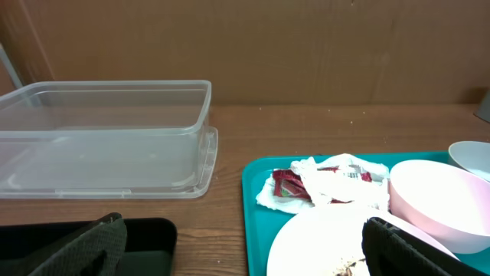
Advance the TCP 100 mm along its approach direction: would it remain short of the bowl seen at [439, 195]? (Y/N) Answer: Y.
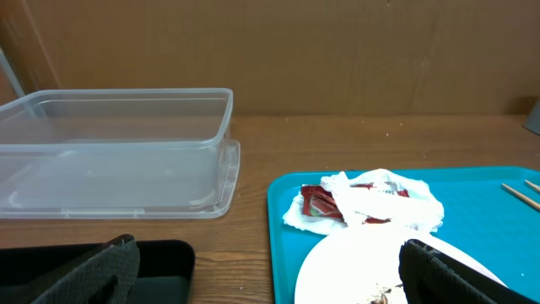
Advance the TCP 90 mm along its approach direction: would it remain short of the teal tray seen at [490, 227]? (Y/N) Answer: Y.
